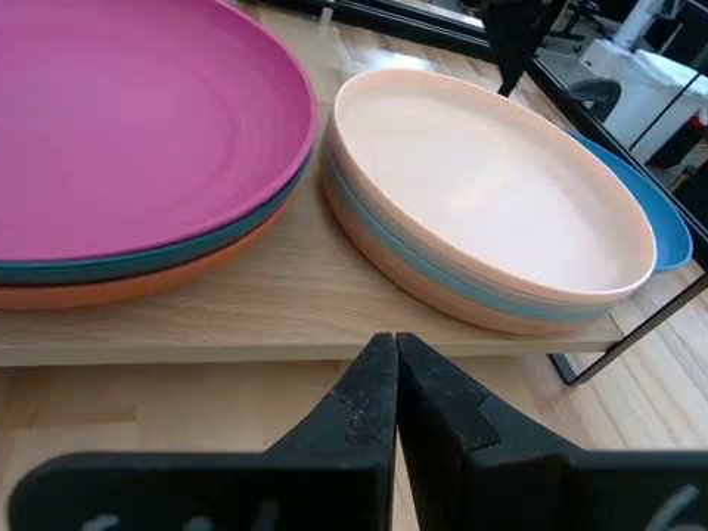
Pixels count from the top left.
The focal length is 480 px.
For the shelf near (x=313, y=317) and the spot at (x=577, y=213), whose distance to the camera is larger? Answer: The spot at (x=577, y=213)
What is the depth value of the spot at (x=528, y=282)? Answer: 19.3 centimetres
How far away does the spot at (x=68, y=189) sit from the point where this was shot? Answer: 17.7 centimetres
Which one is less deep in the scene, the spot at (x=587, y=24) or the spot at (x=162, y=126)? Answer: The spot at (x=162, y=126)
